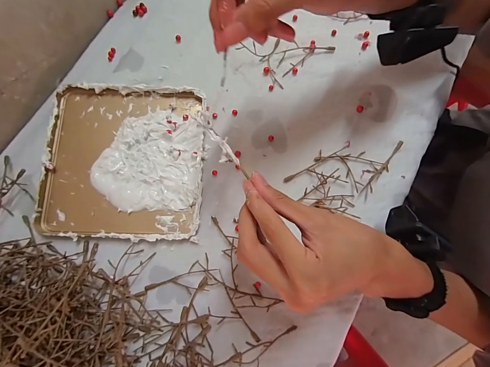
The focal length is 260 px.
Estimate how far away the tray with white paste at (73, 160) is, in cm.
31.6
